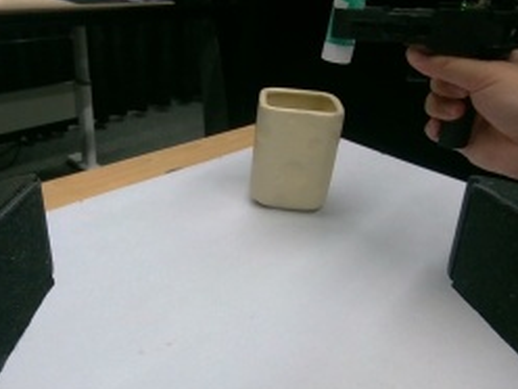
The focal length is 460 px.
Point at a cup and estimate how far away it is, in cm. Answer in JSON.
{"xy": [299, 126], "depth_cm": 42.5}
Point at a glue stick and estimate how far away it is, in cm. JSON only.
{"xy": [341, 47], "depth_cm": 37.8}
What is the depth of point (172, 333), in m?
0.319
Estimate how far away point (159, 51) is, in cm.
255.4
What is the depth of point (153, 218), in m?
0.450
